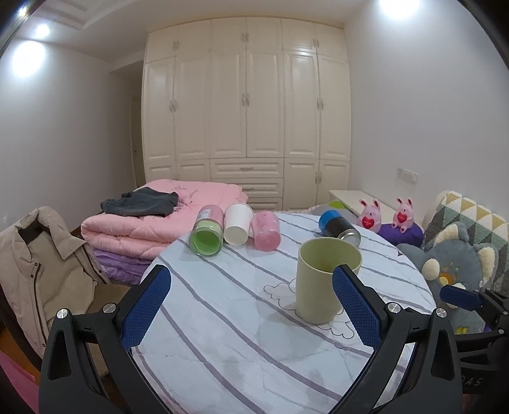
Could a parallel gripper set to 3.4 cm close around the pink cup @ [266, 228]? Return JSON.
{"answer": false}
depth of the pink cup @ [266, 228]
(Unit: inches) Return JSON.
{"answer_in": 15.4}
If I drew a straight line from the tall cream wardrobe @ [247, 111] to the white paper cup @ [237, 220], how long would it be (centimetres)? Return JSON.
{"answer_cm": 175.2}
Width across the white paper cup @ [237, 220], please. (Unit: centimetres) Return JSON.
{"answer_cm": 5.9}
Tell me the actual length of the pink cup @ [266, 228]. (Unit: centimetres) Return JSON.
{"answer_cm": 8.8}
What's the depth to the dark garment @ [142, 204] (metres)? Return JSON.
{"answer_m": 0.987}
